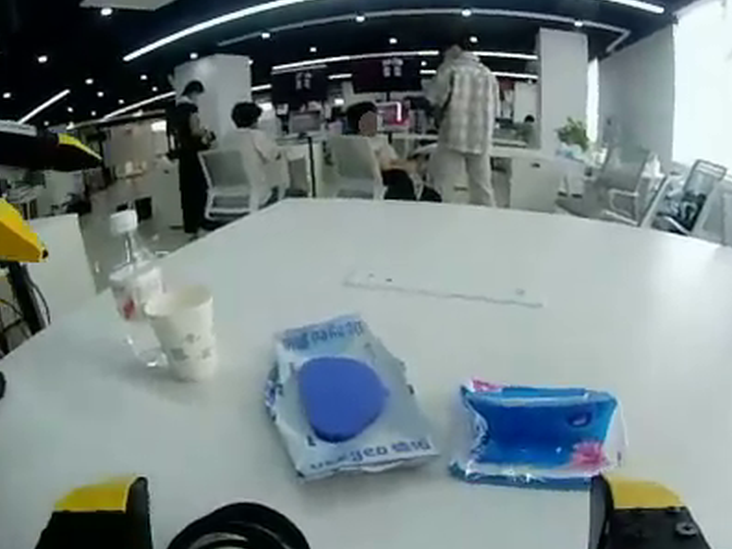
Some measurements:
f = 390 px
is the white table located at <638, 311> behind the paper cup located at <187, 331> depth-wise
Answer:
yep
From this vantage point, how far off is the smaller blue packet located at <536, 429>? Round it.
Answer:
26 cm
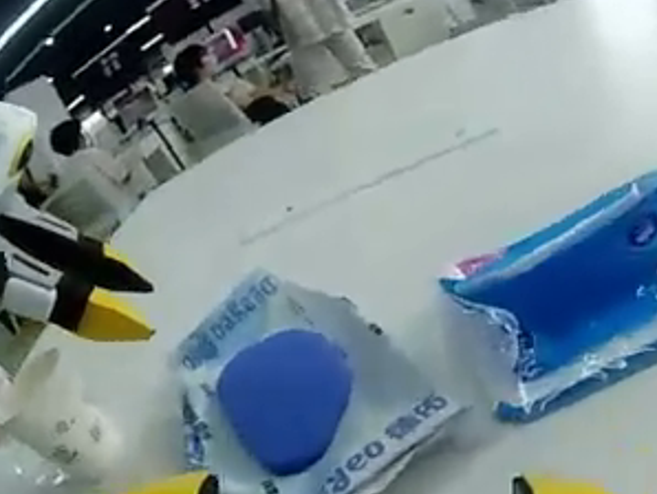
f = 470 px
is the person located at <298, 3> behind the tissue pack located at <600, 283> depth-wise
Answer:
yep
From this vantage point, how far off is pixel <170, 411>? Round it.
Answer:
31 cm
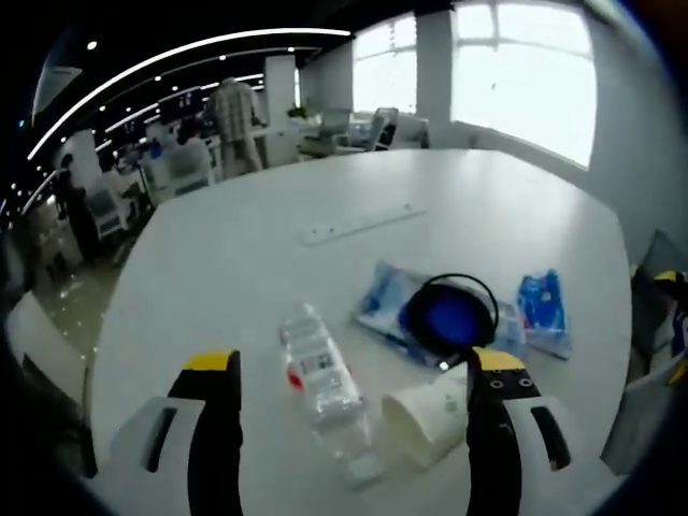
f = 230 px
is pixel <380, 331> behind the paper cup located at <428, 421> depth-wise
Answer:
yep
From this vantage point, how far off is pixel <333, 363>? Round it.
Answer:
16 cm
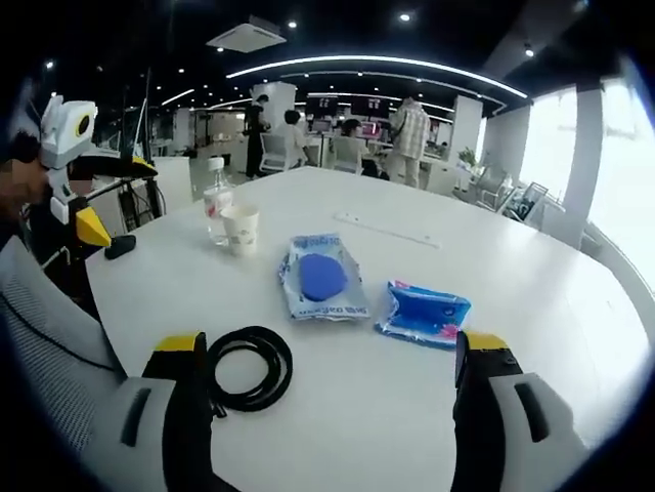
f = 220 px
is the bottle located at <216, 213> behind the bag located at <307, 306> depth-wise
Answer:
yep
From this vantage point, how far off is the cup located at <242, 229>? Round it.
Answer:
36 cm
